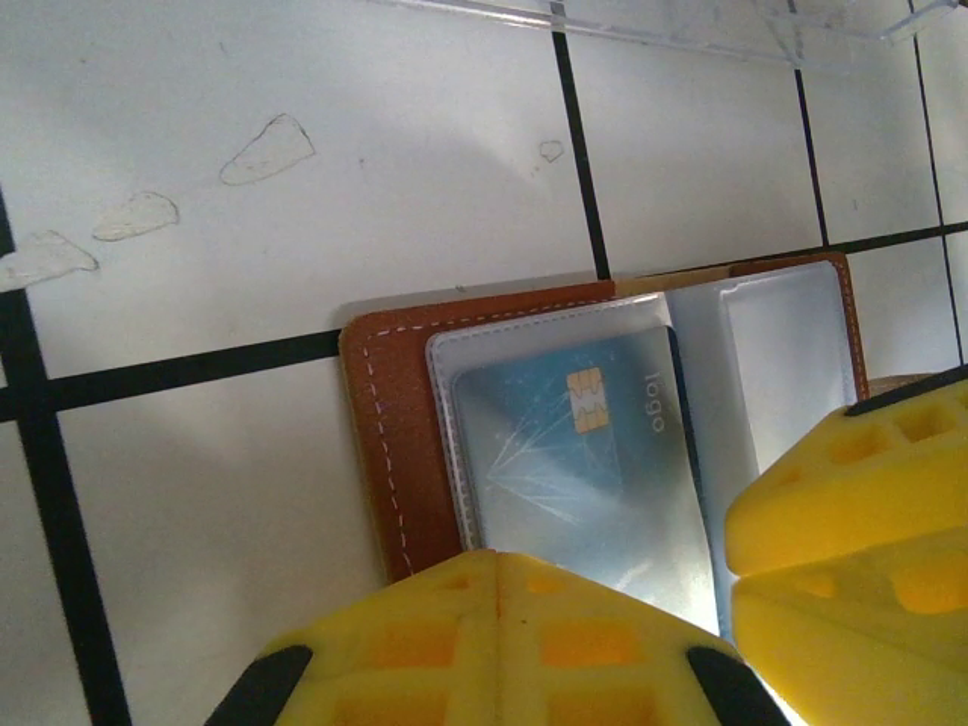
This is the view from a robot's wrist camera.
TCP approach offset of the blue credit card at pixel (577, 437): 2.2 cm
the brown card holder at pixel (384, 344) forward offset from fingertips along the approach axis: 1.6 cm
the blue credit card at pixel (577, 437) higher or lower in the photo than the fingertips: Higher
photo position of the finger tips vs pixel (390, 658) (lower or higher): Higher
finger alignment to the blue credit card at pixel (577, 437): Right by 1.6 cm; up by 1.3 cm
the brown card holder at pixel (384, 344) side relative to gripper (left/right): Left
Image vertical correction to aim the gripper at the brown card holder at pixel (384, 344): Up
